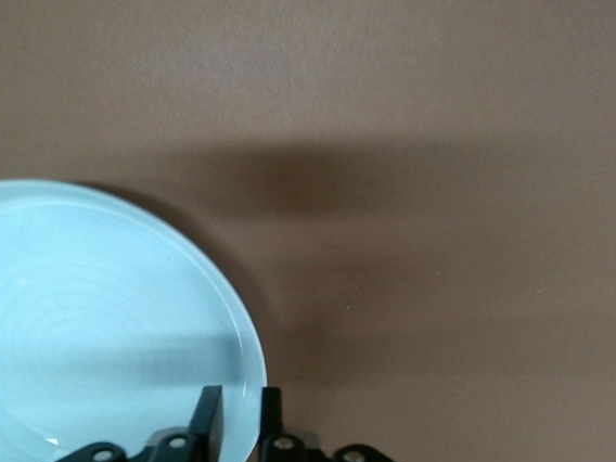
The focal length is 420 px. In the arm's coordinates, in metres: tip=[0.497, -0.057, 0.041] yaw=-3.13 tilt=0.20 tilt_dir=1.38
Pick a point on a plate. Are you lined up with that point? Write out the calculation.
Plate: at (79, 324)
Going straight down, the gripper lands at: (250, 369)
Gap right in the picture ≈ -0.082 m
Gap up in the picture ≈ 0.019 m
Picture right, in the arm's axes = (cos(yaw), sin(yaw)) = (cos(-3.13), sin(-3.13)) = (-1.000, -0.012)
Picture up, in the arm's axes = (-sin(yaw), cos(yaw)) = (0.012, -1.000)
Move = gap right × picture right + gap up × picture up = -0.082 × (-1.000, -0.012) + 0.019 × (0.012, -1.000) = (0.082, -0.018) m
Target = tip + move = (0.497, -0.057) + (0.082, -0.018) = (0.579, -0.075) m
Length of the move = √(0.082² + (-0.018)²) = 0.084 m
Lined up (within 0.02 m)? 0.084 ≥ 0.02, so no
